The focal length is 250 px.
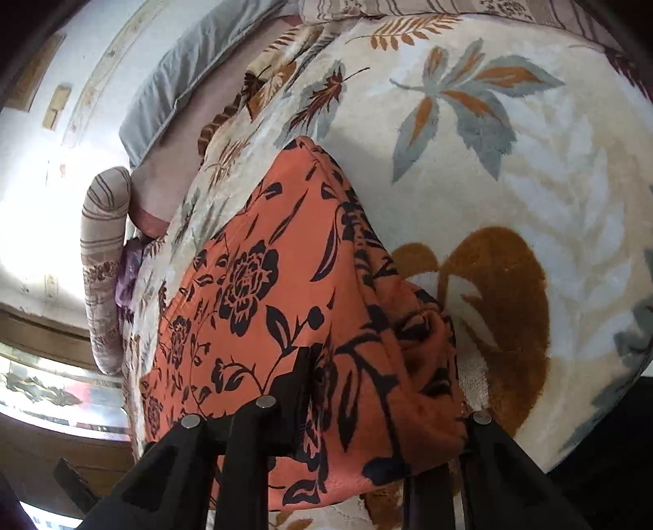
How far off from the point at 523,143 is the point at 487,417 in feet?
0.445

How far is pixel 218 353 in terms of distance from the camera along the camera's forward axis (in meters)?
0.184

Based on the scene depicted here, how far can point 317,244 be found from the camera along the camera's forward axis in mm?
139

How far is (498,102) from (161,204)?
0.742 m

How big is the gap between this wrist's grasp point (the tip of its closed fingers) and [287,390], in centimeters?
4.5

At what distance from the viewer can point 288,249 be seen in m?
0.159

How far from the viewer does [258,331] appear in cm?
15.6

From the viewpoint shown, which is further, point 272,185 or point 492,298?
point 272,185

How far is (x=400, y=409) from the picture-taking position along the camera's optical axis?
6.4 cm

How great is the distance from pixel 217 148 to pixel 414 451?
60.3cm

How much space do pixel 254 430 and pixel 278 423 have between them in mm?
10

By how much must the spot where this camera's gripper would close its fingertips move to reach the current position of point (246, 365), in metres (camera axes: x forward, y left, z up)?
(0.025, 0.057, -0.015)

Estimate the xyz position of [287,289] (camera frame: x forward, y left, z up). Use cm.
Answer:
(14.8, 2.6, -0.1)

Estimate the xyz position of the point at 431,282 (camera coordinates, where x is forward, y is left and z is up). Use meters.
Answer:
(0.115, -0.049, 0.002)

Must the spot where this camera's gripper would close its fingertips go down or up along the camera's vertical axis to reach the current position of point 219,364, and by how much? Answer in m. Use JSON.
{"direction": "down", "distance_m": 0.025}

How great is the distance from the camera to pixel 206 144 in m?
0.481

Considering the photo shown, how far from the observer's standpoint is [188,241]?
39.8 cm

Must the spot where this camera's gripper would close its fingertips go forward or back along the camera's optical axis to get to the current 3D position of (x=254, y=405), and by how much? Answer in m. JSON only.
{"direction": "back", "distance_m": 0.054}

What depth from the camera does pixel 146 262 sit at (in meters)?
0.601

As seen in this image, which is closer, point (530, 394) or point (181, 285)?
point (530, 394)

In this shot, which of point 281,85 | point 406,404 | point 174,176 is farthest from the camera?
point 174,176

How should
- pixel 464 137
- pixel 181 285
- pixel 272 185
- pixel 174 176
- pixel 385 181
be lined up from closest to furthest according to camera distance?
pixel 464 137 < pixel 385 181 < pixel 272 185 < pixel 181 285 < pixel 174 176

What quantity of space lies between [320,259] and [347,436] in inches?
3.57

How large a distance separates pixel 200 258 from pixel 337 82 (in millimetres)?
276

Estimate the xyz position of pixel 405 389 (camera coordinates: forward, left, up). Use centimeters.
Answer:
(6.8, -2.2, -3.1)

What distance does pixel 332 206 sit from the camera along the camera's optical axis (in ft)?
0.454

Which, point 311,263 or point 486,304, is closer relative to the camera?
point 486,304
